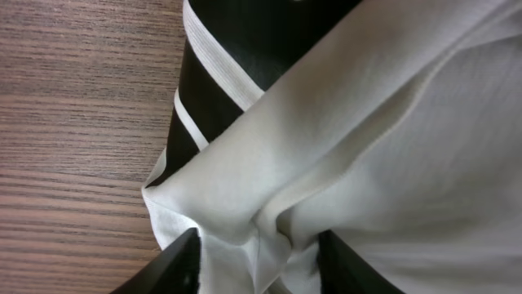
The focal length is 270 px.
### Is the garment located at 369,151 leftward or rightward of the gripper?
Hmm, right.

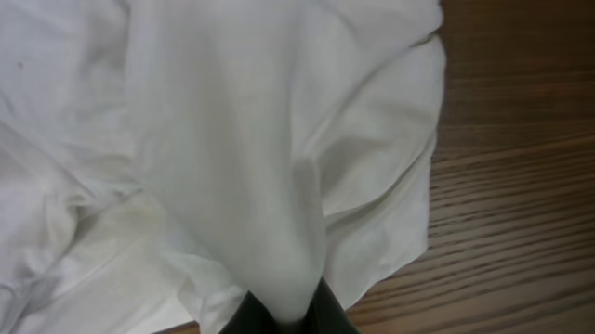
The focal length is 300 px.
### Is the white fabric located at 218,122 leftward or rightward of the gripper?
Hmm, left.

